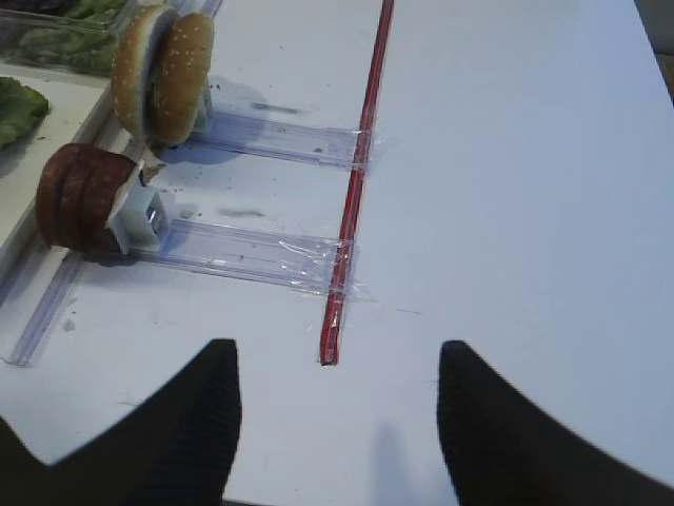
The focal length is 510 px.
1. Along the line the hand is pointing, how far ahead of the fingertips does the red strip located at column 353, row 201 lie (millimeters)?
255 mm
2. What's the lateral misalignment of the red strip located at column 353, row 201 relative to the jaws (millimeters)?
right by 12 mm
